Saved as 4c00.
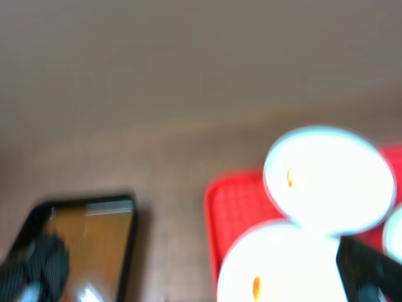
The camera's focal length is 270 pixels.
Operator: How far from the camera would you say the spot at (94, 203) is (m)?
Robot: 0.470
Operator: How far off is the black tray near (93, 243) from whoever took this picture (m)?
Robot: 0.429
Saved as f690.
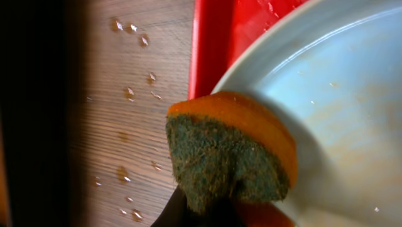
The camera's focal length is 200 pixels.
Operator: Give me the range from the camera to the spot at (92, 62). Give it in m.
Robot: 0.141
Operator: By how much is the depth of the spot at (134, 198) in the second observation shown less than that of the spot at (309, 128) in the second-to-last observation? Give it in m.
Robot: 0.395
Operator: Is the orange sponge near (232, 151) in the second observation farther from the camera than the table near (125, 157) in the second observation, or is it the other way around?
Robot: table
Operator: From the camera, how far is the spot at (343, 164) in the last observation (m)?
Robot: 0.087
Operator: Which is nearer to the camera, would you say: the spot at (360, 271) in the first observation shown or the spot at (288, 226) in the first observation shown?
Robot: spot at (360, 271) in the first observation shown
